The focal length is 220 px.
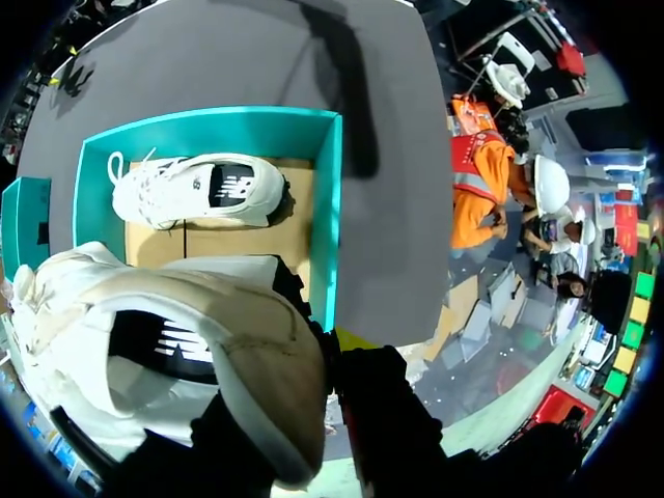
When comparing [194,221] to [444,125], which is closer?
[194,221]

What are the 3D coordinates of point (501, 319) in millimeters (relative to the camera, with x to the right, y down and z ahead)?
(1697, 678, 1513)

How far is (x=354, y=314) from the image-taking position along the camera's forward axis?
1.249 ft

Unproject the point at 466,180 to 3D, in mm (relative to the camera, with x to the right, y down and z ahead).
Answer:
(548, -264, 692)

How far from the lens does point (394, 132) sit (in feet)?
1.162

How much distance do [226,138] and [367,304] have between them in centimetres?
35.0

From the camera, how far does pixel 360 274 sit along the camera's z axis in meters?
0.373

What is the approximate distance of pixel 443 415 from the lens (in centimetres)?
160.8

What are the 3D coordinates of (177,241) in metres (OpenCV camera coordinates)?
(-0.241, -0.012, 0.305)

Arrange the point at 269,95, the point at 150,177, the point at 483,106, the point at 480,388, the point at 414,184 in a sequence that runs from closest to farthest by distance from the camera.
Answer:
1. the point at 150,177
2. the point at 269,95
3. the point at 414,184
4. the point at 483,106
5. the point at 480,388

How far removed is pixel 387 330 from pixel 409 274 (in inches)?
4.64

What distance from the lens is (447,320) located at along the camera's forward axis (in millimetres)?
1360

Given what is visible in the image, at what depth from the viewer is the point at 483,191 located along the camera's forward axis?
2.116ft

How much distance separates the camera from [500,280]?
1430 millimetres

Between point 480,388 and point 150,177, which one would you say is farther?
point 480,388

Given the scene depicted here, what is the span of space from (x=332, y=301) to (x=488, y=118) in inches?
77.59

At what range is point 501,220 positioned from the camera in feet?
2.943

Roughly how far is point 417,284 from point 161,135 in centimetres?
49.2

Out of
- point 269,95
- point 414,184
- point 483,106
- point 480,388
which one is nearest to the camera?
point 269,95

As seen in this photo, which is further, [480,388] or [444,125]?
[480,388]

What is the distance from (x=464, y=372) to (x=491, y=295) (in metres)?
0.814

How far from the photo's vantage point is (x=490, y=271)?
1.411 metres

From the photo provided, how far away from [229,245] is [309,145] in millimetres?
192
